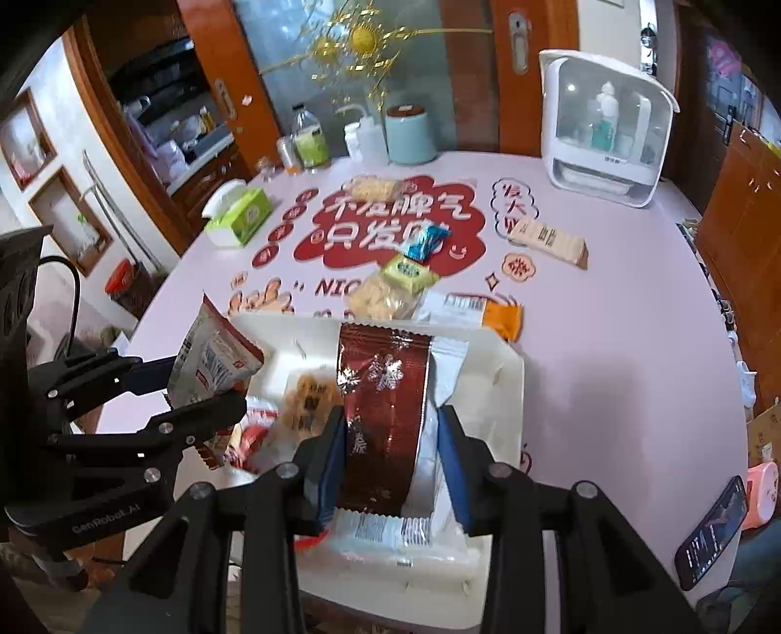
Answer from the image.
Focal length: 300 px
The camera defines the axes x forward, y right, z down. What's the position of the dark red snowflake-printed wrapper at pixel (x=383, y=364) relative to it in cm?
(11.6, -0.3, 1.1)
